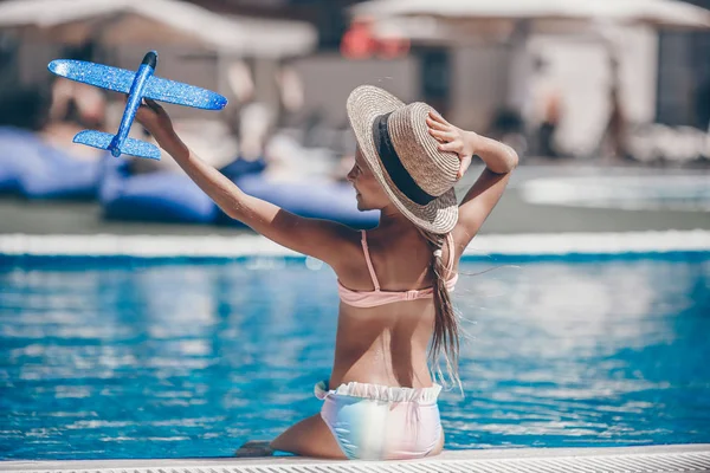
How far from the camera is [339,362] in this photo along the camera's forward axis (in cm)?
357

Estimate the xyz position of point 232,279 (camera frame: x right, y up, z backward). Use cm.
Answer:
(-95, -33, -918)

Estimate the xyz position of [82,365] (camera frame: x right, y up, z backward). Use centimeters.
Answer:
(-143, -68, -622)

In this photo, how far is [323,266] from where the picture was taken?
9.75m

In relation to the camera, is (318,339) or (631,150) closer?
(318,339)

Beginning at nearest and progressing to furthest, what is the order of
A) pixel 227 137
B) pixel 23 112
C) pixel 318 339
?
pixel 318 339
pixel 227 137
pixel 23 112

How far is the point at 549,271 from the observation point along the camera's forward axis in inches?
382

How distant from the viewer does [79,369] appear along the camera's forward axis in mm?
6141

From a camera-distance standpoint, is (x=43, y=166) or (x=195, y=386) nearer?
(x=195, y=386)

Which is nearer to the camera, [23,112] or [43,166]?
[43,166]

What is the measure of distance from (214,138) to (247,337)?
14.7 m

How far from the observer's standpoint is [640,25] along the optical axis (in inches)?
757

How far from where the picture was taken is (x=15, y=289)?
8.56 m

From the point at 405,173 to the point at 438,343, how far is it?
1.85 feet

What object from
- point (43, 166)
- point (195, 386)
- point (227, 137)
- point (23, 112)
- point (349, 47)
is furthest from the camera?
point (349, 47)

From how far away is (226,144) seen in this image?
59.1 ft

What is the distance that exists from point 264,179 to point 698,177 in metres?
9.27

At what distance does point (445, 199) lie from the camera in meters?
3.52

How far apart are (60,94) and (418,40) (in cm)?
970

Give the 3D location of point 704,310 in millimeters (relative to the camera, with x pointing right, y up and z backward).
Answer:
(2429, -514, -8250)

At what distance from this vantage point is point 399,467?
348 centimetres

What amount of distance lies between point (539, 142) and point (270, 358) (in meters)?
16.5

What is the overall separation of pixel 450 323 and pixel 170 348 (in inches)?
136
